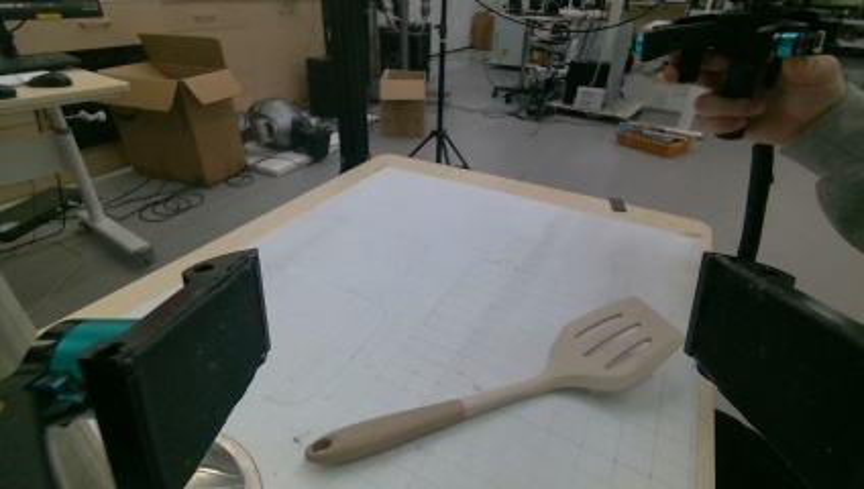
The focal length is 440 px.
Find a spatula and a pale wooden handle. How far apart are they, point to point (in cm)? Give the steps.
Spatula: pixel (614, 345), depth ≈ 37.0 cm
Pale wooden handle: pixel (363, 439), depth ≈ 30.7 cm
Offset across the image ≈ 20.7 cm
Depth offset = 37.0 - 30.7 = 6.3 cm
Total distance = sqrt(offset across the image^2 + depth offset^2) = sqrt(20.7^2 + 6.3^2) = 21.6 cm
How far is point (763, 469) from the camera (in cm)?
30.7
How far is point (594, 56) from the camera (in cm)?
354.2
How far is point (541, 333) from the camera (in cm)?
42.5
